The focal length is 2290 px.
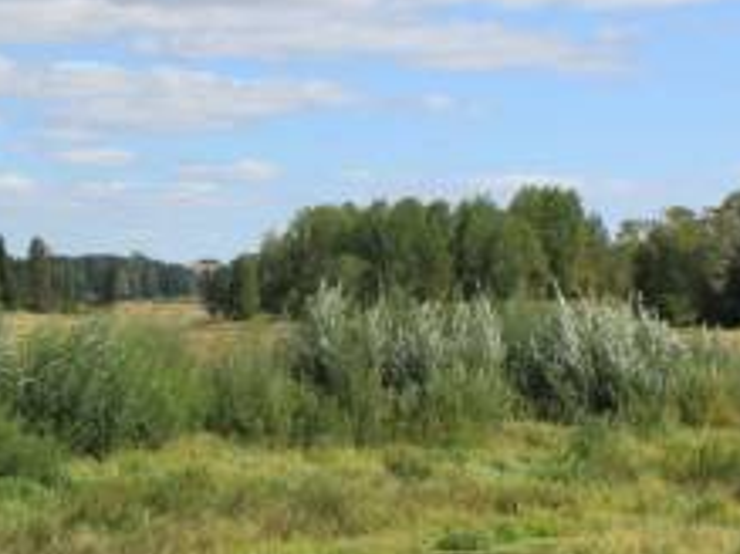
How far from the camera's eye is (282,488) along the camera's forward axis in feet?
77.3

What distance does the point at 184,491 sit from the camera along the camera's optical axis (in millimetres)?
22780

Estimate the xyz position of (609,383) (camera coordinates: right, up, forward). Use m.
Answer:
(3.30, -1.51, 33.47)

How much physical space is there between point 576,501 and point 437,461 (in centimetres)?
367

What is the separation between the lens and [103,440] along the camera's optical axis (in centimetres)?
2698

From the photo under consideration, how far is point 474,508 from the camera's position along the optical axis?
23149mm

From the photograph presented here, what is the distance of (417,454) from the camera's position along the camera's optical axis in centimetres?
2778

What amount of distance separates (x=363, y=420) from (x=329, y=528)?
868 centimetres

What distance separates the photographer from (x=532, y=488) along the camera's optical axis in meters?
24.7

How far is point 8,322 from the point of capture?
96.3ft

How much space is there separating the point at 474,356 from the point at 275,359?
9.23ft

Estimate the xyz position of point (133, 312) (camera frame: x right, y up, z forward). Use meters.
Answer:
(-3.34, -0.51, 32.44)

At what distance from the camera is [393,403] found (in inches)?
1209

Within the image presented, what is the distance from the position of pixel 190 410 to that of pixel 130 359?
121 cm

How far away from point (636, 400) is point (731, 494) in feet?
27.7

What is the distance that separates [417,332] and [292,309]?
419cm

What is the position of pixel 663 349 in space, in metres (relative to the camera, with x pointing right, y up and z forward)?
(4.13, -1.05, 34.25)

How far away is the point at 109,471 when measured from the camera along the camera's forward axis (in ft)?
81.8
